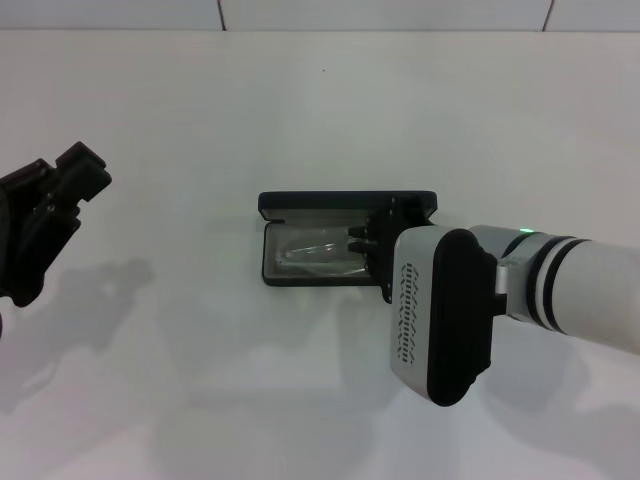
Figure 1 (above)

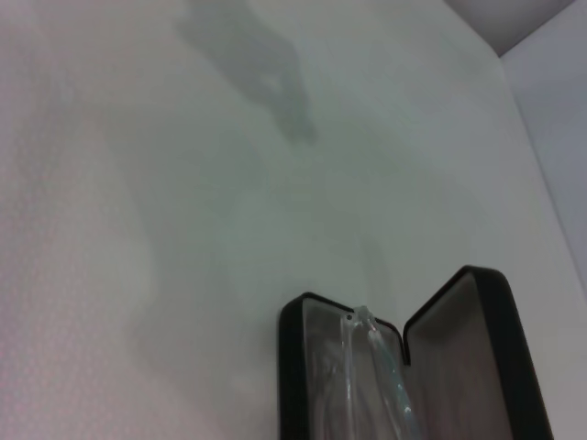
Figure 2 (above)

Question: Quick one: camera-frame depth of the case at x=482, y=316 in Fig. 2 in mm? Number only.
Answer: 205

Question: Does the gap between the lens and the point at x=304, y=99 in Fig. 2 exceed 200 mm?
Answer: yes

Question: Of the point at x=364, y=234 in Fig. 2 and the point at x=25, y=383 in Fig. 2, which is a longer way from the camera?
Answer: point at x=364, y=234 in Fig. 2

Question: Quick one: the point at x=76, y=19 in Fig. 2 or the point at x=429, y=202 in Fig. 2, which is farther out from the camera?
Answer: point at x=429, y=202 in Fig. 2

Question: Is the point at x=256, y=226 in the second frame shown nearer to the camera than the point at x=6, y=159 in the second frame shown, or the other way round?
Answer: point at x=6, y=159 in the second frame shown

